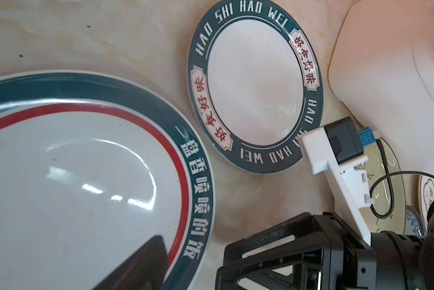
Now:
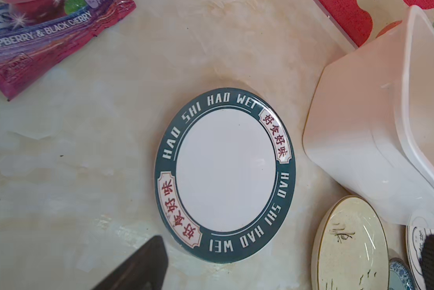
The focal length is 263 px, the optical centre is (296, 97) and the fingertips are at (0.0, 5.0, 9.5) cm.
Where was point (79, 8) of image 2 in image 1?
out of view
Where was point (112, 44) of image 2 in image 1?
out of view
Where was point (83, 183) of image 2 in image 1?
[112, 61]
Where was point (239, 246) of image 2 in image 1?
[269, 160]
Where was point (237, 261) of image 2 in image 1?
[267, 173]
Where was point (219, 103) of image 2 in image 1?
[250, 12]
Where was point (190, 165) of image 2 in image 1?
[221, 70]
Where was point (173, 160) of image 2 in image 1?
[205, 58]
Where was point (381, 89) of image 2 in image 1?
[427, 8]
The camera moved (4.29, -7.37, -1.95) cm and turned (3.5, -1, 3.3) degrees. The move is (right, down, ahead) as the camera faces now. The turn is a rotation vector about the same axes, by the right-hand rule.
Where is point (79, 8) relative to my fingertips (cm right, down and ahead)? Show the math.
Same point in image 1: out of view, so can't triangulate
Depth ≈ 22.9 cm
Right of the camera ≈ -18.9 cm
Down from the camera ≈ -7.3 cm
Offset = (right, down, depth) - fingertips = (-18.9, -7.3, 22.9) - (0.0, 5.0, 9.5) = (-18.9, -12.3, 13.4) cm
Between the fingers? no
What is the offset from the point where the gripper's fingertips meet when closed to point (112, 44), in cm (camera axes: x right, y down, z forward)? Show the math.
Same point in image 1: out of view, so can't triangulate
Depth ≈ 26.2 cm
Right of the camera ≈ -18.3 cm
Down from the camera ≈ -4.9 cm
Offset = (right, down, depth) - fingertips = (-18.3, -4.9, 26.2) - (0.0, 5.0, 9.5) = (-18.3, -9.9, 16.7) cm
Between the fingers? no
